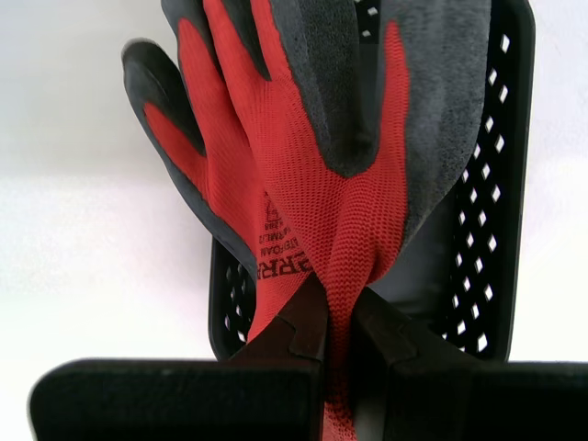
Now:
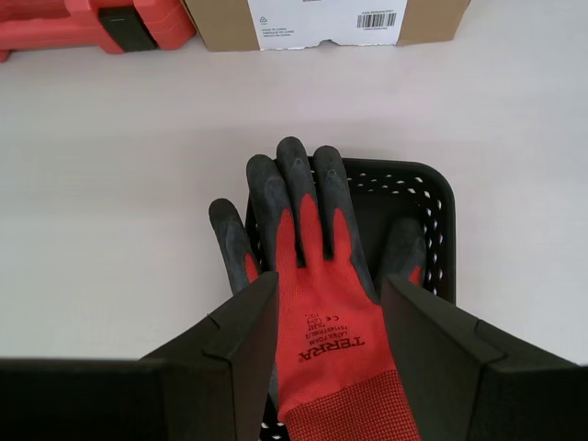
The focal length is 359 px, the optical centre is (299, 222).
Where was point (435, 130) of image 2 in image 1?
out of view
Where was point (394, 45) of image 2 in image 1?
out of view
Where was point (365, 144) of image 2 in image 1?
out of view
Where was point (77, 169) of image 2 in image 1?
out of view
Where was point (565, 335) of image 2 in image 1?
out of view
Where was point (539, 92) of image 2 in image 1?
out of view
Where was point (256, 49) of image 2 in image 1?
out of view
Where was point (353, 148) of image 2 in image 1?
out of view
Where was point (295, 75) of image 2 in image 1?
out of view
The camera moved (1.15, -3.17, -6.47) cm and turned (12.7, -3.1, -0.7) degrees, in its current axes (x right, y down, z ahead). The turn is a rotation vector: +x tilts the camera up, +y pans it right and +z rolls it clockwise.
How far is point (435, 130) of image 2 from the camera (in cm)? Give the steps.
Same point in image 1: out of view, so can't triangulate
Estimated depth ~ 29.6 cm
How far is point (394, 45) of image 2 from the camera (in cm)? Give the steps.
Same point in image 1: out of view, so can't triangulate
Estimated depth ~ 31.6 cm
